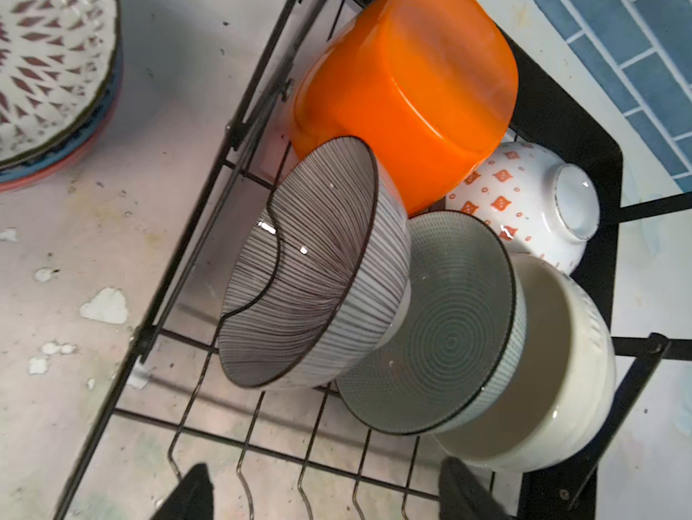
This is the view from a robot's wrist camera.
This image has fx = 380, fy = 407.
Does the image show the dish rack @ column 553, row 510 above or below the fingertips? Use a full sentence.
The dish rack @ column 553, row 510 appears below the fingertips in the image.

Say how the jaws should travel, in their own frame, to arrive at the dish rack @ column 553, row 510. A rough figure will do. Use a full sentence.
The gripper should go 6 inches to the right, 6 inches down and 4 inches forward.

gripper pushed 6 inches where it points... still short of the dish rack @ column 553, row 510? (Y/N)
N.

